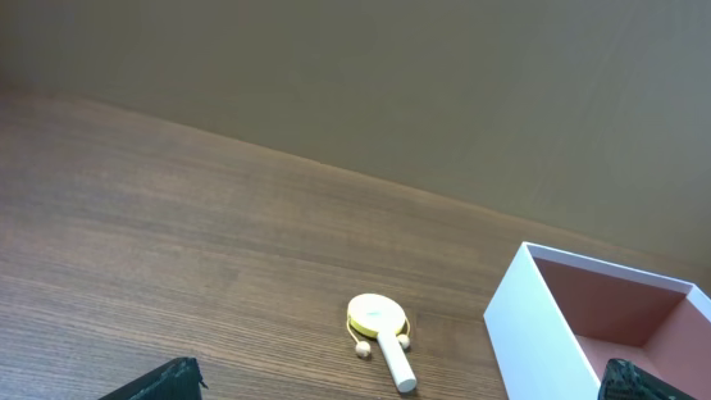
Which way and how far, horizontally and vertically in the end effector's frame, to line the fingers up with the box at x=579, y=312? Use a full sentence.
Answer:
Aligning the claw with the box at x=579, y=312 in gripper coordinates takes 171mm to the right and 177mm down.
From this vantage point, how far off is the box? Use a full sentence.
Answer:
The camera is separated from the box by 405mm.
